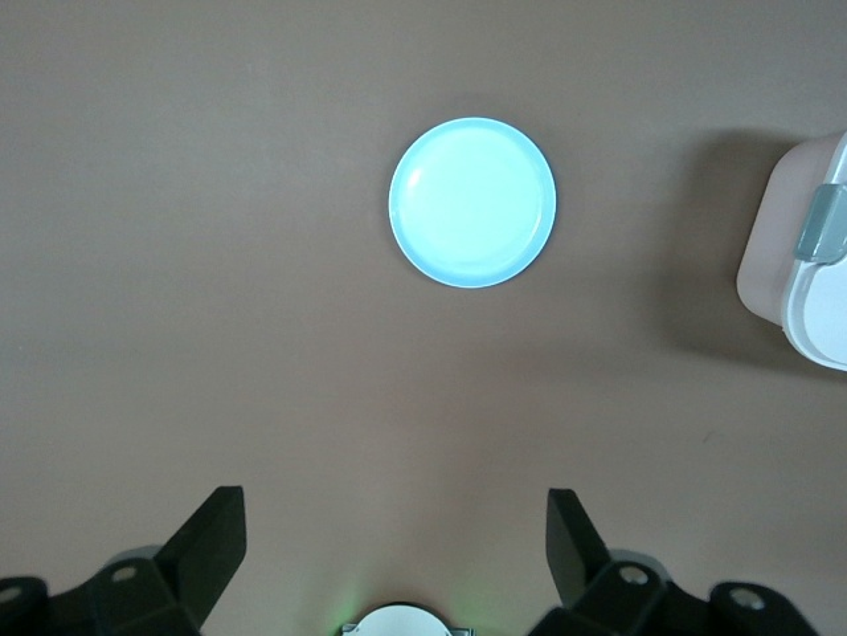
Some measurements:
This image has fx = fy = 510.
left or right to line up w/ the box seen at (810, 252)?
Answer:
Right
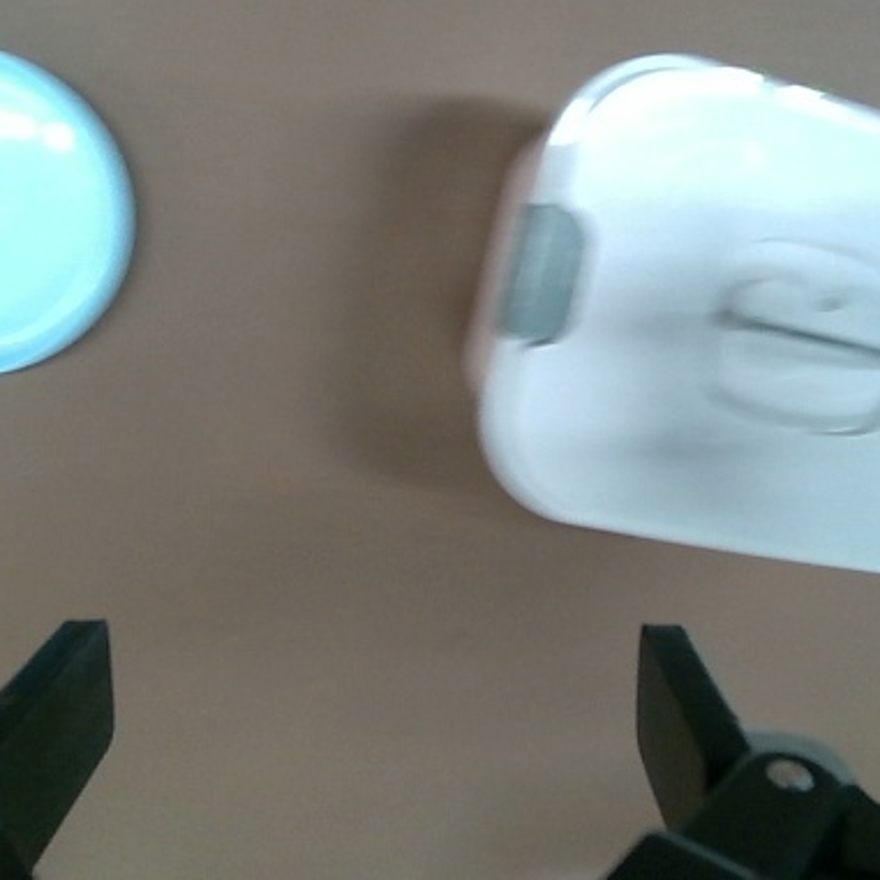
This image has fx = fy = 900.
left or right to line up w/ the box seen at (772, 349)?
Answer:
Right
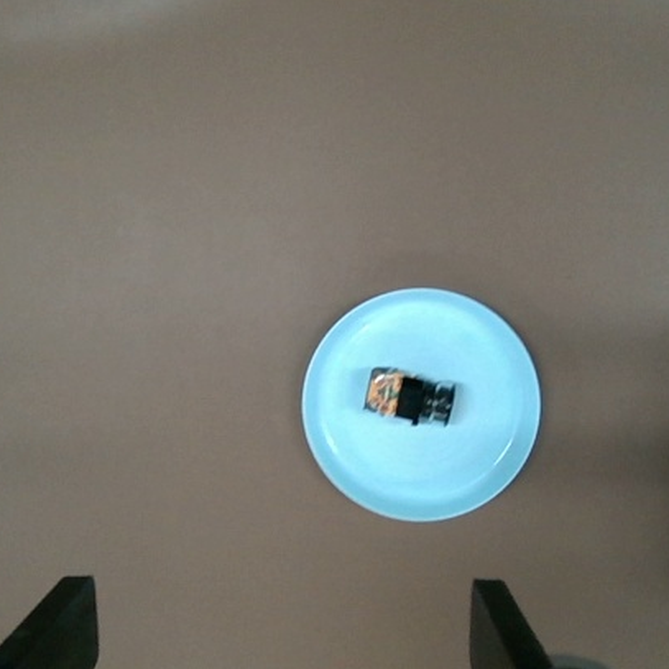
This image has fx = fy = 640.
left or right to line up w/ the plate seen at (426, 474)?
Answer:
Right
